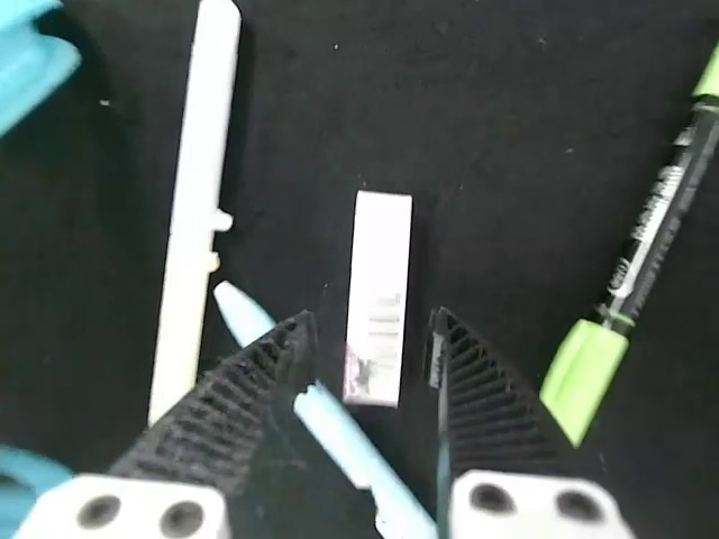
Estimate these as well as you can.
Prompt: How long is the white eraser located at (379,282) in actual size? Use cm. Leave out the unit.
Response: 6.5

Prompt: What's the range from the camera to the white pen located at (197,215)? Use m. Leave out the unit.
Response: 0.158

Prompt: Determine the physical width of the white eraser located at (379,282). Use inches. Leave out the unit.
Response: 0.7

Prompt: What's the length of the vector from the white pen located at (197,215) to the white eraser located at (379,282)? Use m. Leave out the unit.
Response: 0.060

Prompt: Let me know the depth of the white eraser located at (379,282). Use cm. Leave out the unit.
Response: 15.6

